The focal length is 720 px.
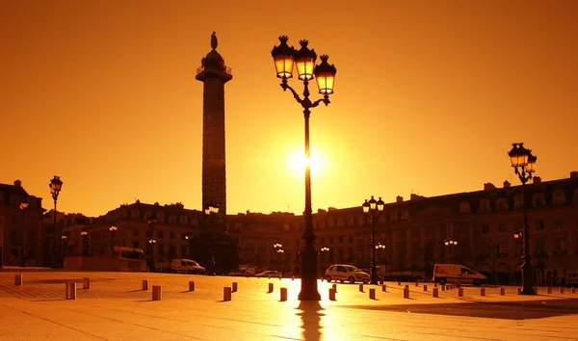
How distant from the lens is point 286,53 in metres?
21.0

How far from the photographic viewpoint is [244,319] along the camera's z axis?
530 inches

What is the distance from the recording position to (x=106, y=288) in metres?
30.3

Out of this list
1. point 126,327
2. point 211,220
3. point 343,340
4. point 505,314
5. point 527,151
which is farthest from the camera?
point 211,220

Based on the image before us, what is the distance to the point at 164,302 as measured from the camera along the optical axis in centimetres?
1998

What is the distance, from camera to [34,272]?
4906 cm

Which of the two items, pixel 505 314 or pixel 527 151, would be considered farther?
pixel 527 151

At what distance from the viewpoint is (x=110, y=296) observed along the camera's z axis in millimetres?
24875

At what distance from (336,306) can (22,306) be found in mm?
7704

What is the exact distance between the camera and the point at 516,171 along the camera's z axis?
32.6m

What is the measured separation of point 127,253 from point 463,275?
116 feet

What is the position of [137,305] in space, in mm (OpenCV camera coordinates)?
(-3831, 3418, 18266)

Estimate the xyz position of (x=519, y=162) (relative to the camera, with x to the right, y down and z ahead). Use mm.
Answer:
(10227, -363, 32062)

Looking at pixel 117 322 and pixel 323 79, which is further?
pixel 323 79

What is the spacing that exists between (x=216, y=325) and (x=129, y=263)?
55.3 m

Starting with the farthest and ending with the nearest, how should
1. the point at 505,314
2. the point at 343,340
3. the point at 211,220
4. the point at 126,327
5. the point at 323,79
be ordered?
the point at 211,220
the point at 323,79
the point at 505,314
the point at 126,327
the point at 343,340

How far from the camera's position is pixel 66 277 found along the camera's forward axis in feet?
136

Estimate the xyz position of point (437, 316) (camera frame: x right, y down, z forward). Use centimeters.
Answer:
(301, 295, 1461)

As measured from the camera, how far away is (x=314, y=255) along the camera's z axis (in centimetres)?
2105

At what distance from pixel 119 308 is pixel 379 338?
28.0 feet

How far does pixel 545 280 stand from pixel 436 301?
52543 millimetres

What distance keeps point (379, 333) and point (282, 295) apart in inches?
458

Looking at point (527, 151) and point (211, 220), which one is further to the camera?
point (211, 220)
